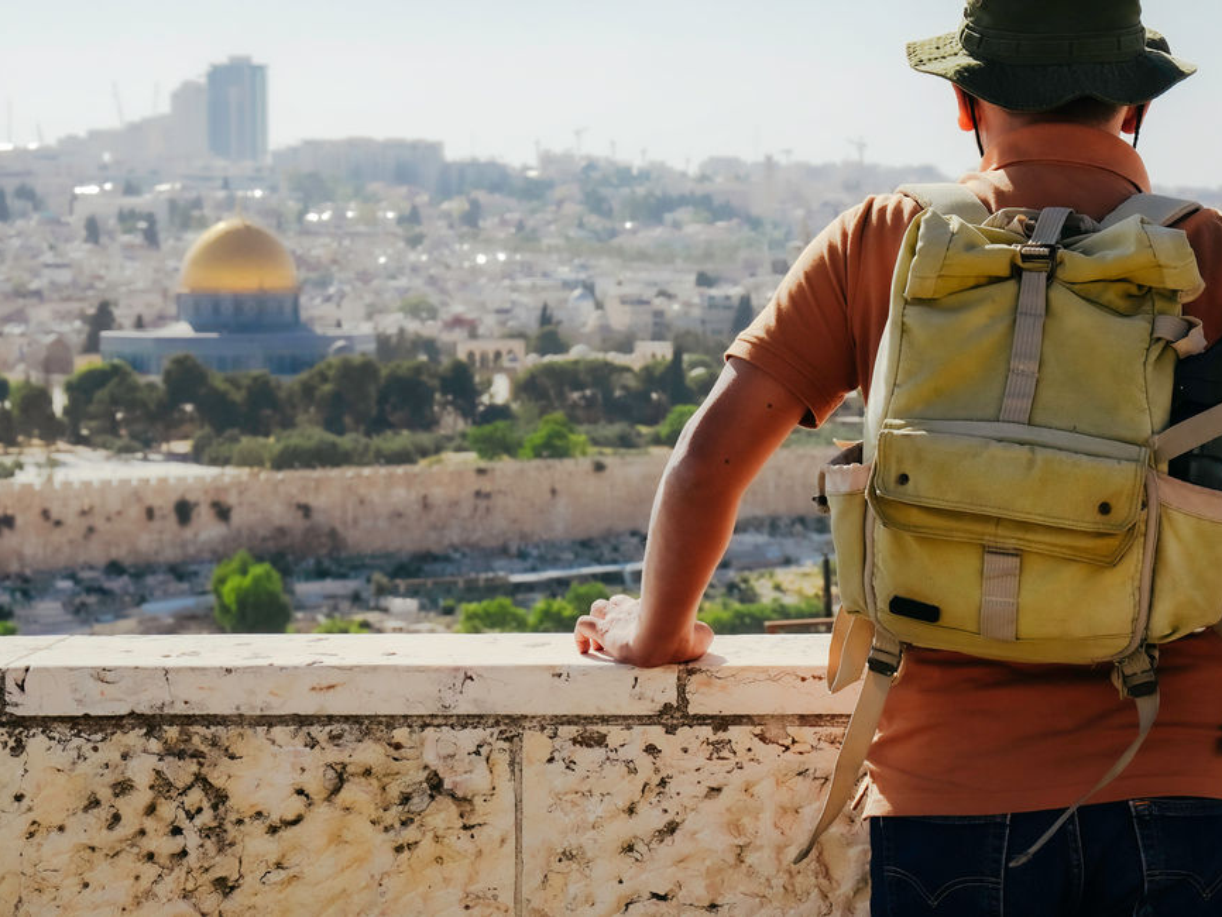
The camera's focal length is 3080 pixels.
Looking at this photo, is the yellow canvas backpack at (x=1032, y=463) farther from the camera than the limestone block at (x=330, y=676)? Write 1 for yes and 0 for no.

0

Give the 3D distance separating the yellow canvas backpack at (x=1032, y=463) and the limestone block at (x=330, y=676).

101.4 cm

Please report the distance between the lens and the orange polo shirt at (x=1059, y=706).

308.7 cm

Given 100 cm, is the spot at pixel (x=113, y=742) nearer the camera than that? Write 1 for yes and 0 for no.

0

